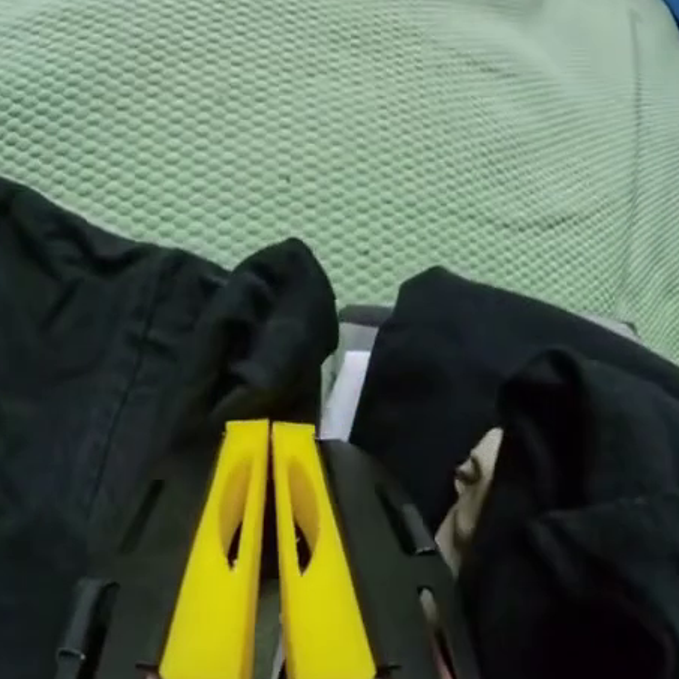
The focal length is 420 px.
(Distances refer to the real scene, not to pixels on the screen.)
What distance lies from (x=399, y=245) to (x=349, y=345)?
2.91 inches

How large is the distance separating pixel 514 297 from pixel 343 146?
0.438 feet

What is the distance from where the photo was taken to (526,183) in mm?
295

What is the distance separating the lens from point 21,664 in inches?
5.56

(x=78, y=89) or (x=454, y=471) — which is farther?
(x=78, y=89)

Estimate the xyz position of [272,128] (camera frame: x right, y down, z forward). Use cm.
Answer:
(-3.5, -12.2, 22.7)

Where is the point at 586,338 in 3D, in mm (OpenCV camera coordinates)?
(110, -5, 173)

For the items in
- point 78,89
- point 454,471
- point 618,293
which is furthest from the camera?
point 618,293

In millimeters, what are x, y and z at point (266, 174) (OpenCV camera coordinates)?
(-38, -92, 224)

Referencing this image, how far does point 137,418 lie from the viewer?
0.177 metres

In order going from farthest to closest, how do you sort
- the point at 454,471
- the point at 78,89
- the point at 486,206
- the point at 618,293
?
the point at 618,293
the point at 486,206
the point at 78,89
the point at 454,471

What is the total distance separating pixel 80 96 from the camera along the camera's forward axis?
0.615 ft

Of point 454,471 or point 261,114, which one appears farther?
point 261,114

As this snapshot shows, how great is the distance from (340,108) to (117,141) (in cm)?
12.9

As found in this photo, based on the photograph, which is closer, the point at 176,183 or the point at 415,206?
the point at 176,183

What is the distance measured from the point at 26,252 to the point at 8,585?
177mm

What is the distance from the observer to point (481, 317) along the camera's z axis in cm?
17.3

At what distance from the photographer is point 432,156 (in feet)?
0.862

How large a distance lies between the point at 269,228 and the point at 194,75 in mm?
104

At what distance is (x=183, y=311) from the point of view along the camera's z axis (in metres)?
0.190

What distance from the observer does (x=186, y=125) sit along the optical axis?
8.30 inches

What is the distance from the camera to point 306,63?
0.239m

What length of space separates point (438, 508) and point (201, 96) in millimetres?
242
